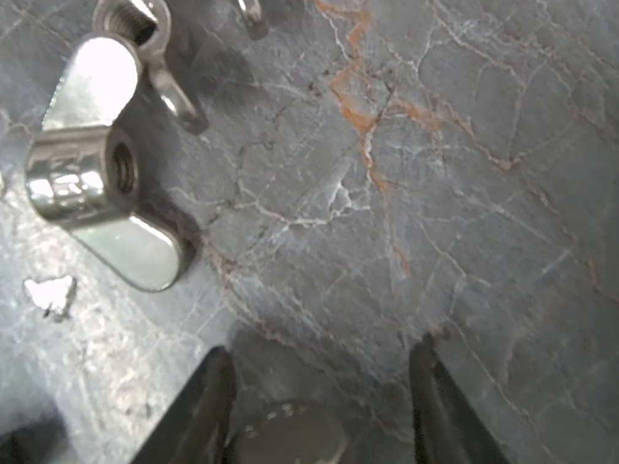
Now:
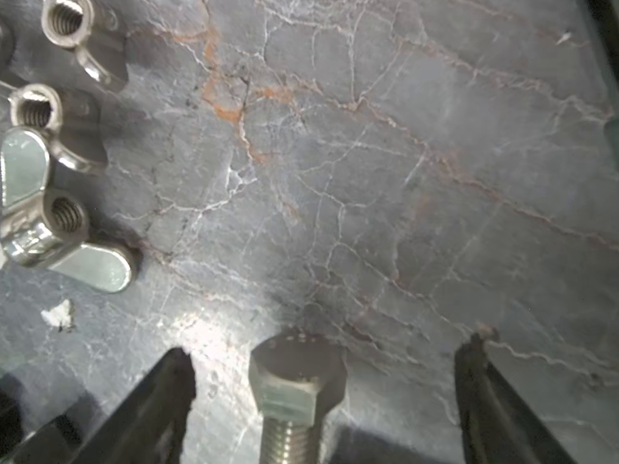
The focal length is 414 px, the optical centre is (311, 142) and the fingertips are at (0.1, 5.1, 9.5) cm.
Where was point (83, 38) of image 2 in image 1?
out of view
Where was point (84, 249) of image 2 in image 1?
[132, 222]
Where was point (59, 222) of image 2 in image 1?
[115, 175]
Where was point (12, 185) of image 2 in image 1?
[70, 104]
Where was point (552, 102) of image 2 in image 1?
out of view
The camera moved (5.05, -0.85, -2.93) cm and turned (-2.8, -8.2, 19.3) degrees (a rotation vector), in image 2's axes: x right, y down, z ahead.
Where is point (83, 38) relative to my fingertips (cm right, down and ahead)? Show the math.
In image 1: out of view, so can't triangulate
Depth by eye ≈ 12.5 cm
Right of the camera ≈ -6.9 cm
Down from the camera ≈ -2.9 cm
From the fingertips = (right, down, depth) − fingertips = (-6.9, -2.9, 12.5) − (0.1, 5.1, 9.5) = (-7.0, -8.0, 3.0) cm
Is that point where the fingertips would close? no
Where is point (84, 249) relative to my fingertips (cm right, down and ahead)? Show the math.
In image 1: (132, 222)
Lens distortion: small
With the camera's turn undone = (132, 222) rotated by (2.8, 8.2, -19.3) degrees = (230, 240)
Disparity in x = 230 − 84 = 146 px
Pixels from centre = 230 − 311 = -81 px
Depth = (focal length × move right − pixels from centre × move ahead) / disparity = (414 × 5.05 − (-81) × (-2.93)) / 146 = (2090.7 − 237.33) / 146 = 1853.37 / 146 = 12.7 cm
Right of the camera ≈ -7.0 cm
Down from the camera ≈ 3.1 cm
From the fingertips = (right, down, depth) − fingertips = (-7.0, 3.1, 12.7) − (0.1, 5.1, 9.5) = (-7.1, -2.0, 3.2) cm
Is that point where the fingertips would close? no
